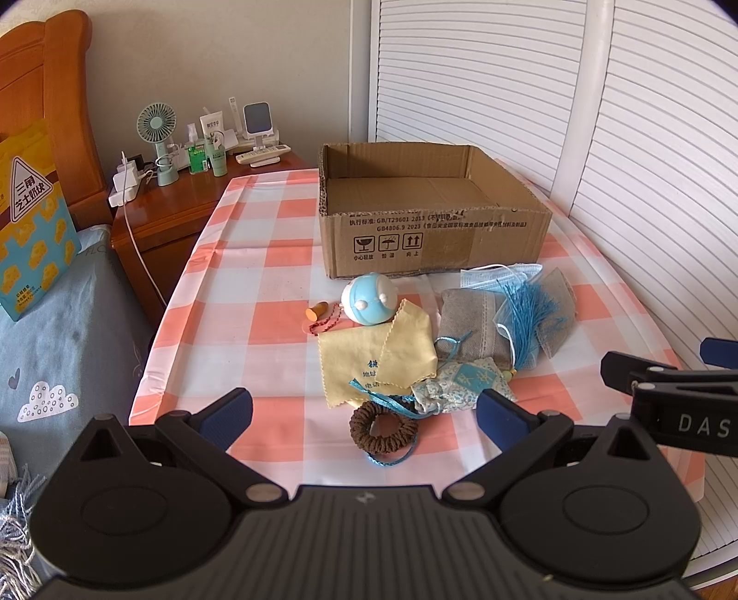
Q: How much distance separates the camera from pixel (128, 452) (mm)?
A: 62 mm from the camera.
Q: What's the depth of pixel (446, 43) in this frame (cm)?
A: Looks like 62.8 cm.
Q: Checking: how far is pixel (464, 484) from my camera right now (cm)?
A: Around 6.2 cm.
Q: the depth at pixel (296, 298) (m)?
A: Roughly 0.346 m from the viewpoint.
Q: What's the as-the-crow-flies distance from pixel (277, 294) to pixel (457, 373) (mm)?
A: My estimate is 199 mm.
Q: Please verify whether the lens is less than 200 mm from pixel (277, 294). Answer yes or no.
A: No
